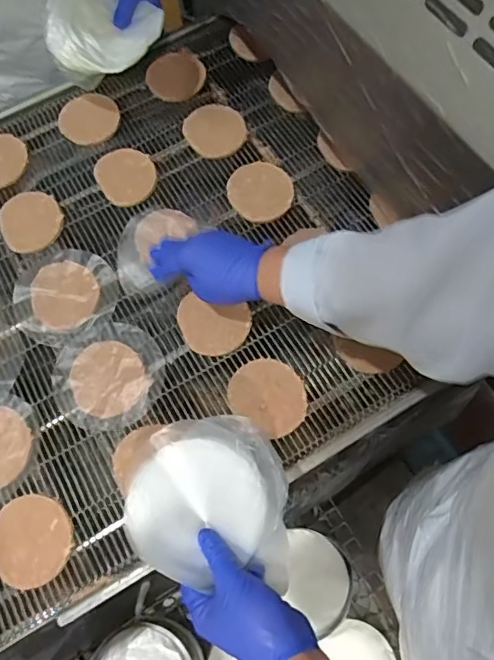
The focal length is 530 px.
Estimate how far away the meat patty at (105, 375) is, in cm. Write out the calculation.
Opposite edges: (67, 380), (152, 380)
Physical size ≈ 9.3 cm
Size in pixels = 152 - 67 = 85 px
Distance from the camera = focal length * physical size / size in pixels = 530 * 9.3 / 85 = 58.0 cm
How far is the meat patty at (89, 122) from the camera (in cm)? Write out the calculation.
Opposite edges: (57, 119), (120, 119)
Physical size ≈ 8.6 cm
Size in pixels = 120 - 57 = 63 px
Distance from the camera = focal length * physical size / size in pixels = 530 * 8.6 / 63 = 72.3 cm
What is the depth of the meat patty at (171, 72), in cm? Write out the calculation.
Opposite edges: (145, 77), (206, 76)
Physical size ≈ 8.6 cm
Size in pixels = sqrt((206 - 145)^2 + (77 - 76)^2) = 61 px
Distance from the camera = focal length * physical size / size in pixels = 530 * 8.6 / 61 = 74.7 cm
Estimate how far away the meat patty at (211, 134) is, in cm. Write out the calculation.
Opposite edges: (182, 131), (248, 131)
Physical size ≈ 8.8 cm
Size in pixels = 248 - 182 = 66 px
Distance from the camera = focal length * physical size / size in pixels = 530 * 8.8 / 66 = 70.7 cm
